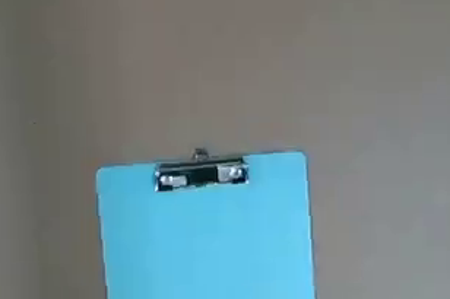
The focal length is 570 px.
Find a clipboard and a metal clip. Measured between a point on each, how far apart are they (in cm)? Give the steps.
Clipboard: pixel (206, 238), depth ≈ 60.3 cm
Metal clip: pixel (203, 169), depth ≈ 59.4 cm
Gap across the image ≈ 7.3 cm
Depth gap = 60.3 - 59.4 = 0.9 cm
Straight-line distance = √(gap across the image² + depth gap²) = √(7.3² + 0.9²) = 7.4 cm
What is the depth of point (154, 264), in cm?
60.2
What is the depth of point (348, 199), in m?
0.603
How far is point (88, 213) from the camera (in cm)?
59.5
